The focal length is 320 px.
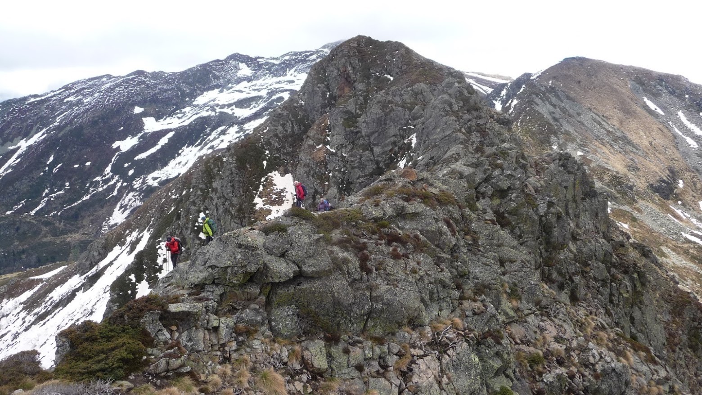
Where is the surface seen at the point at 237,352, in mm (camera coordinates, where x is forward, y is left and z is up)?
(11656, 4090, -5586)

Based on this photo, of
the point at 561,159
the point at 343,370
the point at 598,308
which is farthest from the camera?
the point at 561,159

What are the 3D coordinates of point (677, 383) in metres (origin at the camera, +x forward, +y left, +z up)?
(21.00, -21.25, -12.11)

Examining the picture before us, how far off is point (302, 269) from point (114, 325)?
6.99 meters

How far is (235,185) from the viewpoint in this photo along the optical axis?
71.6 meters

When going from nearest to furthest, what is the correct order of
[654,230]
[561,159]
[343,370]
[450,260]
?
[343,370] < [450,260] < [561,159] < [654,230]

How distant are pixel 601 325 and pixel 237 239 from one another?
78.9 ft

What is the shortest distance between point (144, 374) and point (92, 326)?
2.61m

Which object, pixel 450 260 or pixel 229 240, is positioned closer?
pixel 229 240

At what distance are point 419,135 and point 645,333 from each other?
1392 inches

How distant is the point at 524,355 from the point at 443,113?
37.8 meters

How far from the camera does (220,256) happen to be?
46.8ft

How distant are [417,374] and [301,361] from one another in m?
4.71

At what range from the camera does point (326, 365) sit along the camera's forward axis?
12.3 meters

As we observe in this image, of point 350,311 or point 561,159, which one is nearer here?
point 350,311

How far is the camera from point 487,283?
61.1 feet

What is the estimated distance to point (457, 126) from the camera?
142ft

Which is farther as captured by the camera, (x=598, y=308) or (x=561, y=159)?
(x=561, y=159)

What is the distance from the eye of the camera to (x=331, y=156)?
65.3 meters

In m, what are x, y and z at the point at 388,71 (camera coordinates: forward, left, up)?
(71.88, -8.37, 28.03)

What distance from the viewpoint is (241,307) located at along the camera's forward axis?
43.3 ft

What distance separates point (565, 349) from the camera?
58.4 ft

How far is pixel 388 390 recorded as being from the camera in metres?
12.2
